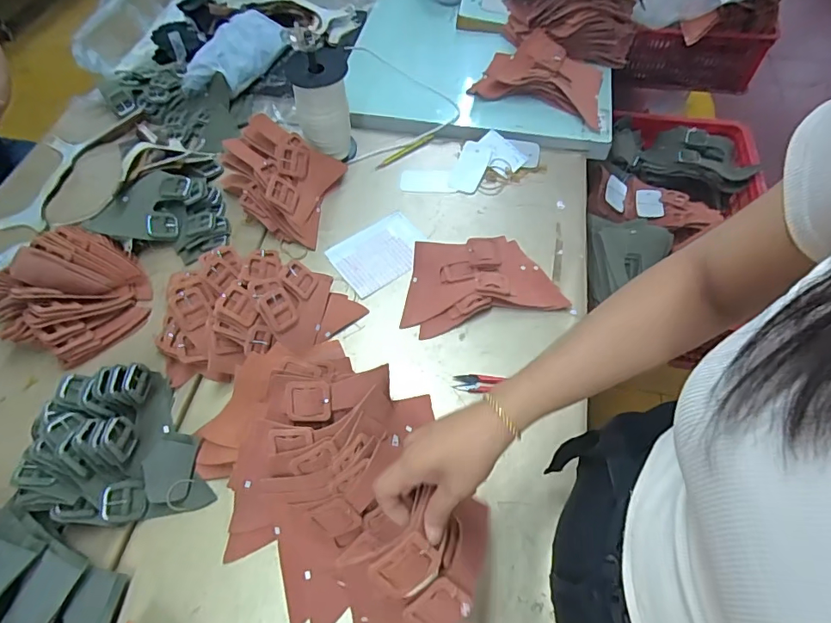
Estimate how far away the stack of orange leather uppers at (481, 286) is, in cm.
72.8
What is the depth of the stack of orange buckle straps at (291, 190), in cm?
78.9
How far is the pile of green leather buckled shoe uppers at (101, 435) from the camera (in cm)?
57.7
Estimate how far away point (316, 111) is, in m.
0.771
